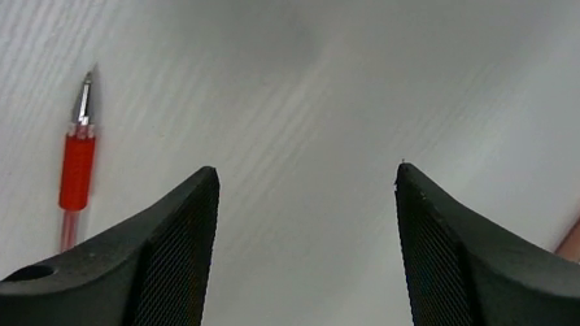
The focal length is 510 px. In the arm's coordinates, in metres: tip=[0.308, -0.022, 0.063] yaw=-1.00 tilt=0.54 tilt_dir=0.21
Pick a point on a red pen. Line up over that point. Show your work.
Red pen: pixel (78, 155)
Going straight down, the gripper lands at: (276, 106)
Error right in the picture ≈ -0.075 m
Error up in the picture ≈ -0.011 m
Picture right, in the arm's axes = (cos(yaw), sin(yaw)) = (cos(-1.00), sin(-1.00)) = (0.540, -0.841)
Picture up, in the arm's axes = (-sin(yaw), cos(yaw)) = (0.841, 0.540)
Move = error right × picture right + error up × picture up = -0.075 × (0.540, -0.841) + (-0.011) × (0.841, 0.540) = (-0.050, 0.057) m
Target = tip + move = (0.308, -0.022) + (-0.050, 0.057) = (0.258, 0.035) m
Distance to move = √((-0.050)² + 0.057²) = 0.076 m
Lined up before moving (within 0.02 m)? 0.076 ≥ 0.02, so no
